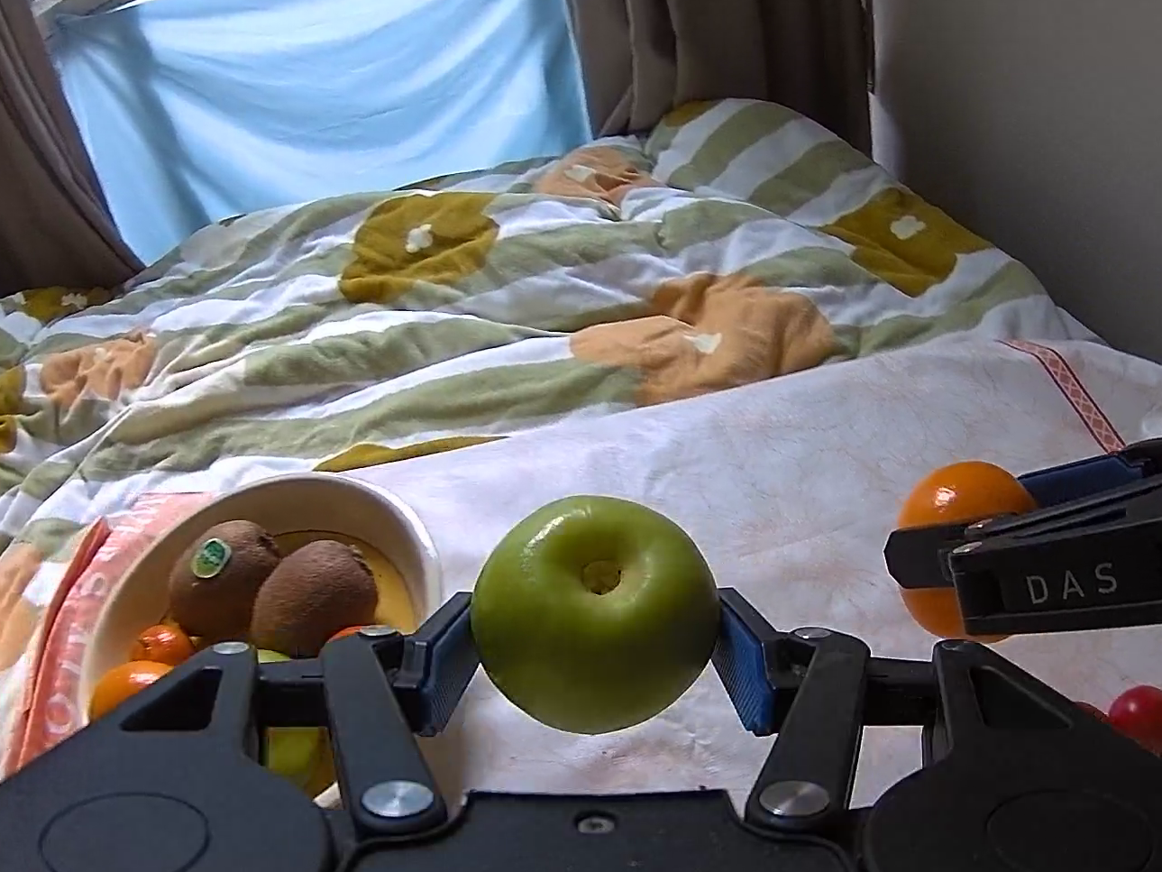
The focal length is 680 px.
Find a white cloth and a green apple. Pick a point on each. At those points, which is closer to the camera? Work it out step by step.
White cloth: at (789, 476), depth ≈ 33.0 cm
Green apple: at (594, 602), depth ≈ 12.5 cm
Comparison: 12.5 < 33.0
Closer to the camera: green apple
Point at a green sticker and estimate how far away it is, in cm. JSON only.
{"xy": [213, 554], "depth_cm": 28.0}
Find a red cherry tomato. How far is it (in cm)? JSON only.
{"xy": [1139, 712], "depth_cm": 18.1}
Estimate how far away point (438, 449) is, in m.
0.643
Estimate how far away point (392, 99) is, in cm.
127.1
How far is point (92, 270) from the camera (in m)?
1.186
